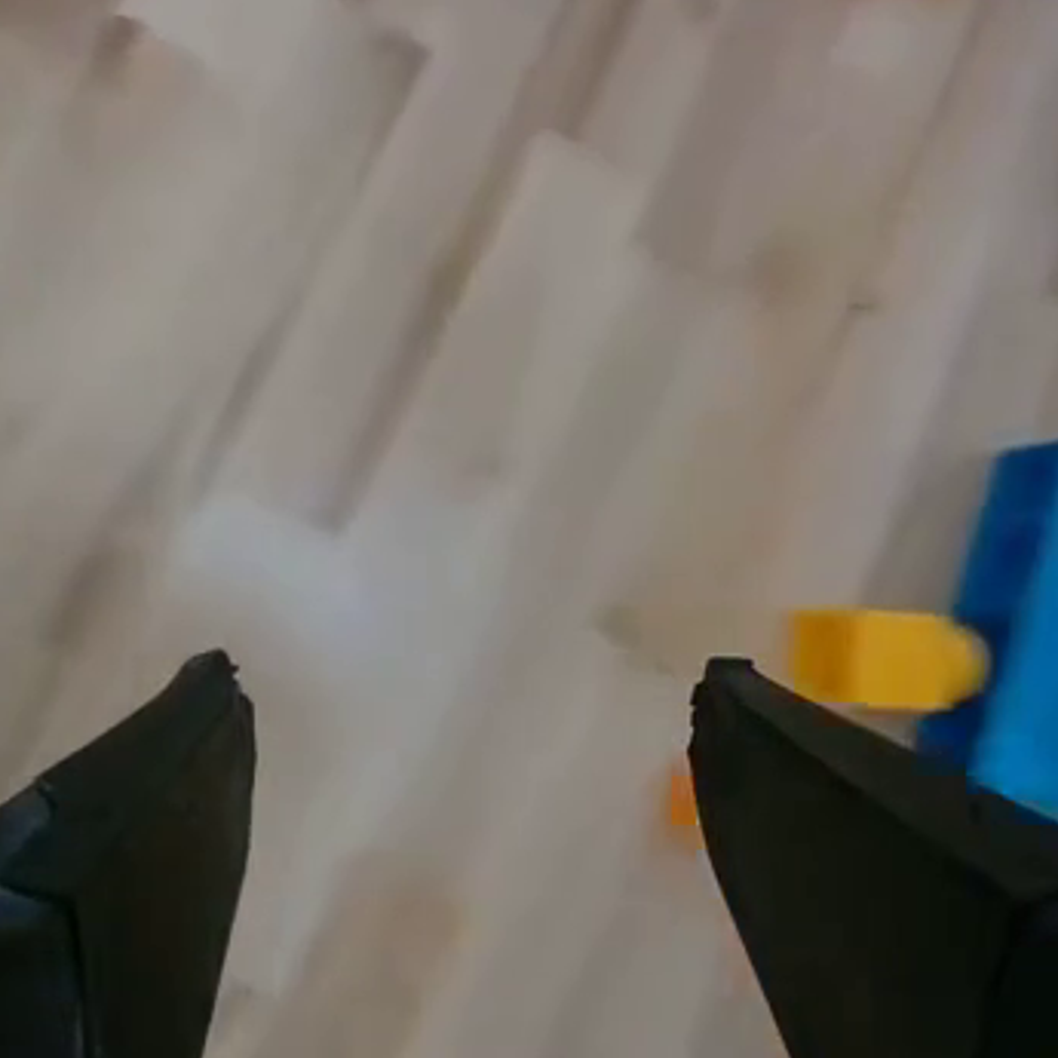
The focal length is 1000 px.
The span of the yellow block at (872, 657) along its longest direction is 6 cm.
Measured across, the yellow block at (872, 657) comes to 3 cm.
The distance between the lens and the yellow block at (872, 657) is 31 cm.
